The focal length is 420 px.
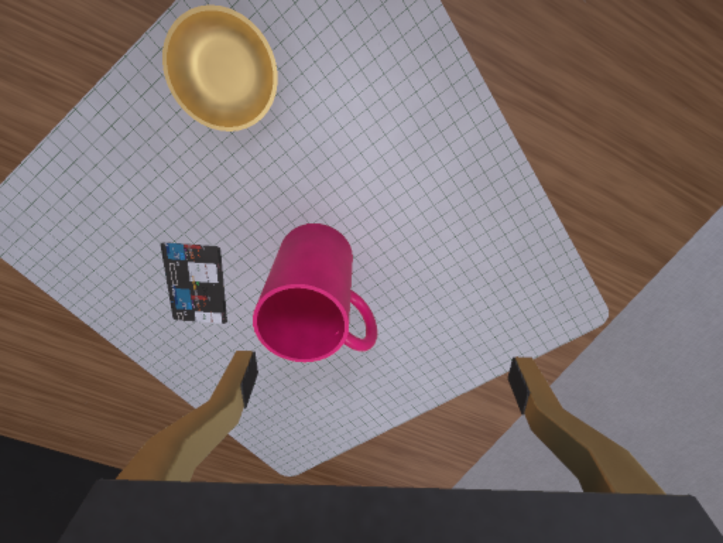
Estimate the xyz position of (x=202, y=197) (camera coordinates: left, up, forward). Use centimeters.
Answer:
(13.6, 6.3, 35.9)

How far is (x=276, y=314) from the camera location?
335mm

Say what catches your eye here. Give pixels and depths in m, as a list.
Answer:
- card (195, 282): 0.399 m
- mug (307, 311): 0.363 m
- bowl (219, 68): 0.307 m

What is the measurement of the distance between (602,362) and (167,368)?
1.592 m

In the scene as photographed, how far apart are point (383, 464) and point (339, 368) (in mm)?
167

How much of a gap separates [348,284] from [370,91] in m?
0.147

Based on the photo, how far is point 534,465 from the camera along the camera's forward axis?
186.3cm

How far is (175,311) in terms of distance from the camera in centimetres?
41.6

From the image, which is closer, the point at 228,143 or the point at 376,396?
the point at 228,143

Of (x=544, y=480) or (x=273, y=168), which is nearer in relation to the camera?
(x=273, y=168)

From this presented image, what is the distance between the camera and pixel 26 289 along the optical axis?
1.334ft

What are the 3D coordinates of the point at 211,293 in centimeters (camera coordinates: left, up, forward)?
(14.5, -2.1, 40.5)

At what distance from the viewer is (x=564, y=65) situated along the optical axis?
308mm

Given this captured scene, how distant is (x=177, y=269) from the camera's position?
0.393m

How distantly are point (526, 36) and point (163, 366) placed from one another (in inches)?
17.86

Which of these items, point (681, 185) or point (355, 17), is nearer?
point (355, 17)

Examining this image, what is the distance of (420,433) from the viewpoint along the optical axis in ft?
1.644

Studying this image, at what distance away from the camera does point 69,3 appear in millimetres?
292
